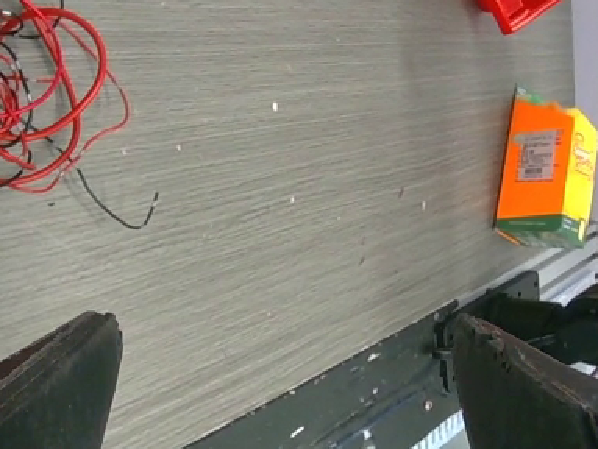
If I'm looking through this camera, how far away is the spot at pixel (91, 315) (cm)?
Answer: That's 13.4 centimeters.
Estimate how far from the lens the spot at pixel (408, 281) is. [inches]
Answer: The depth is 20.2 inches.
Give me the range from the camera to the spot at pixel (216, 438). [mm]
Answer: It's about 371 millimeters away.
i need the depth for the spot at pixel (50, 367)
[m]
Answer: About 0.104 meters from the camera.
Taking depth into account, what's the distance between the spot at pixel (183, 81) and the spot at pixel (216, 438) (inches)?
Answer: Looks like 8.4 inches.
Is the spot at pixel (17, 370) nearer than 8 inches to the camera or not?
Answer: Yes
